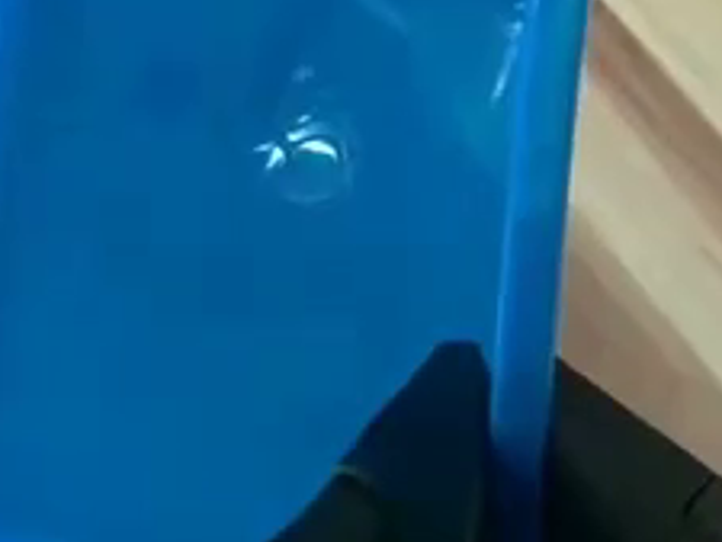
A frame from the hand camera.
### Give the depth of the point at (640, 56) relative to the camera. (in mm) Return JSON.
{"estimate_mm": 290}

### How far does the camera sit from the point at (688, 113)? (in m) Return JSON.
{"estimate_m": 0.286}

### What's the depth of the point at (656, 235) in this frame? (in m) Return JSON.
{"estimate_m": 0.294}

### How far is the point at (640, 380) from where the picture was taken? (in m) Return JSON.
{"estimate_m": 0.300}

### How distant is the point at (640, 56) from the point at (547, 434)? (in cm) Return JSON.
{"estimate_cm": 22.8}

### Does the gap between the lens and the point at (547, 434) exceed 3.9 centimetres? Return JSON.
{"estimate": true}

